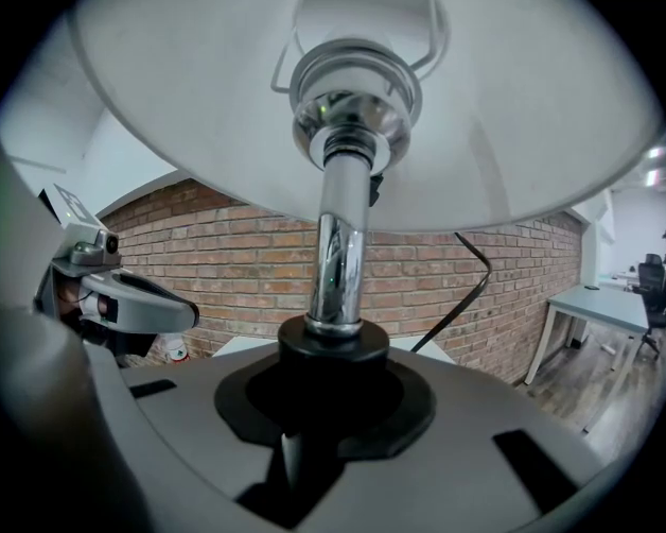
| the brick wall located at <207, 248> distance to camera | 0.569 m |
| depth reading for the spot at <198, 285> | 0.582 m |
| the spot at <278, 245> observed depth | 0.569 m |
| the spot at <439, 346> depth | 0.601 m |
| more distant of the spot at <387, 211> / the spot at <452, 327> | The spot at <452, 327> |
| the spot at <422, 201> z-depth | 0.117 m |
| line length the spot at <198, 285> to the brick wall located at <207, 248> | 0.169 m |
